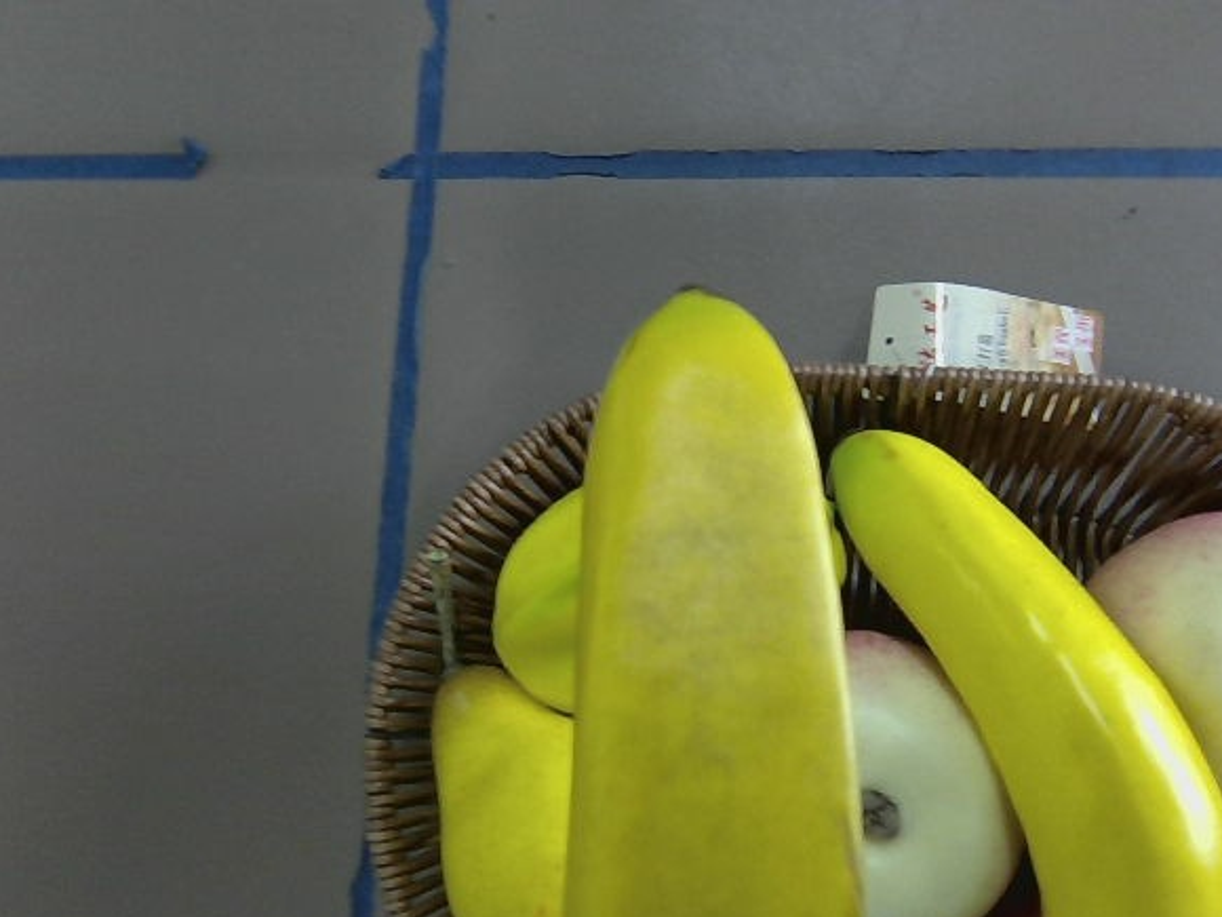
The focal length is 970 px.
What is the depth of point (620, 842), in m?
0.107
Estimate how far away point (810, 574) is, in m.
0.113
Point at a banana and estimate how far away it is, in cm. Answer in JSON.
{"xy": [715, 837], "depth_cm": 10.4}
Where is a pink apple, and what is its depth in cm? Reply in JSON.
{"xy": [940, 823], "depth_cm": 23.1}
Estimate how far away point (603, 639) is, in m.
0.113
